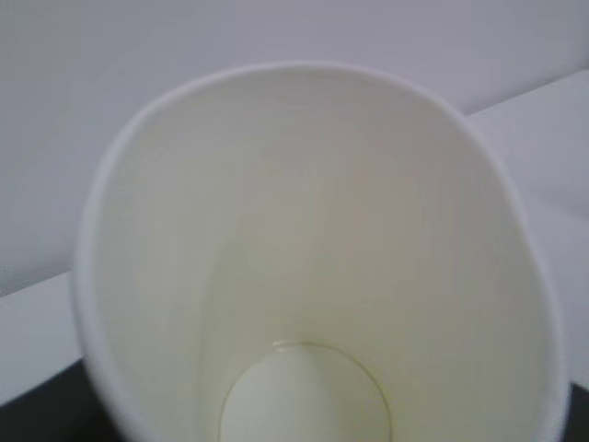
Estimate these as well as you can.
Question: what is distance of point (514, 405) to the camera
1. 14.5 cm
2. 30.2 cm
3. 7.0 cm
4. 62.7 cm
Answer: 3.

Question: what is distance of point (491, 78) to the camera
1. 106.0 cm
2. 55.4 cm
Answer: 2.

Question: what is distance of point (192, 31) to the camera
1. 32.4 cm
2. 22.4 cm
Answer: 1.

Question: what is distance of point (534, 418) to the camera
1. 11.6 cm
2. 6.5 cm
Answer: 2.

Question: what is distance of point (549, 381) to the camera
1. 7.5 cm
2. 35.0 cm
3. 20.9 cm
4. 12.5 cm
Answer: 1.

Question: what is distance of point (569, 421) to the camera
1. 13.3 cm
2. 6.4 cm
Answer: 2.

